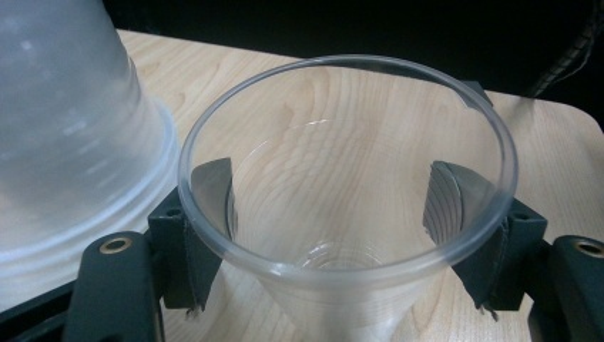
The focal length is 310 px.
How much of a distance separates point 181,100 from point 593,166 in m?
0.323

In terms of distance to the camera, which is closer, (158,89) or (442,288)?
(442,288)

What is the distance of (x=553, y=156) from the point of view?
0.224m

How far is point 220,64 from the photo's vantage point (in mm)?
326

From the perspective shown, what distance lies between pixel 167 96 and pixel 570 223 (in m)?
0.314

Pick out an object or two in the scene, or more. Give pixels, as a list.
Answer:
- single clear plastic cup [335, 285]

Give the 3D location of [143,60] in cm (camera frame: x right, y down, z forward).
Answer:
(-17.2, -12.0, 33.2)

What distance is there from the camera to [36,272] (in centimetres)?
15.8

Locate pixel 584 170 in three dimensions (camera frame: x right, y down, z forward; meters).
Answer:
(0.196, -0.001, 0.213)

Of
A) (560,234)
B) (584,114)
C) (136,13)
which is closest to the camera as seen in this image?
(560,234)

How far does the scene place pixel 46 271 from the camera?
0.158 metres

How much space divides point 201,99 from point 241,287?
185mm

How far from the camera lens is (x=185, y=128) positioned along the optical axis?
24.6cm

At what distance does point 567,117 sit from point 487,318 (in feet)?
0.704

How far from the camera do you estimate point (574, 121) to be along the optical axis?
0.255 metres

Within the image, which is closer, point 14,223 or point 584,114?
point 14,223

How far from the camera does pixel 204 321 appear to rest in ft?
0.455

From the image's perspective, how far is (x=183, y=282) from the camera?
0.077m
